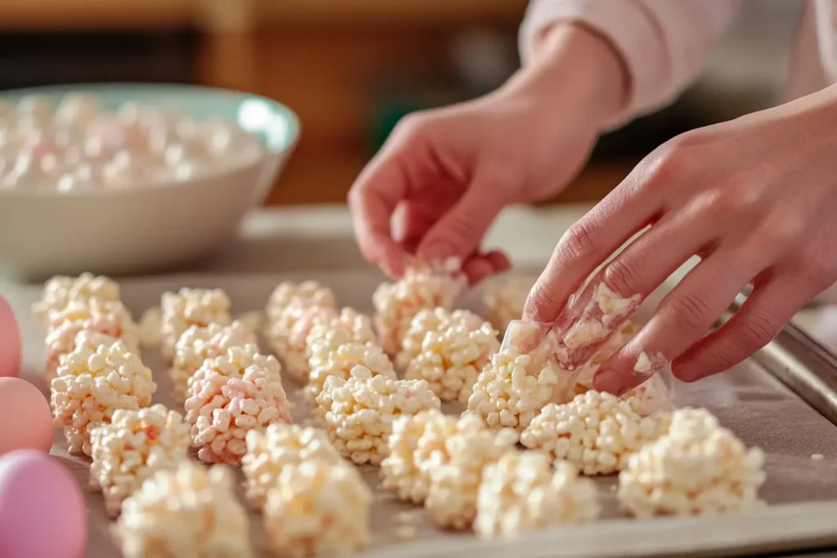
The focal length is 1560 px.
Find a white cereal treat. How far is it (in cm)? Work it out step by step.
Location: (593, 432)
Edge pixels: (521, 434), (664, 430)
Apparent span = sqrt((664 - 521)^2 + (434 - 430)^2) = 143 px
Physical span ≈ 5.0 cm
Distance = focal length * physical span / apparent span = 1560 * 5.0 / 143 = 54.5 cm
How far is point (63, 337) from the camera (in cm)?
62.1
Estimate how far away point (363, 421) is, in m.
0.55
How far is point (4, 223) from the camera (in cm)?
71.5
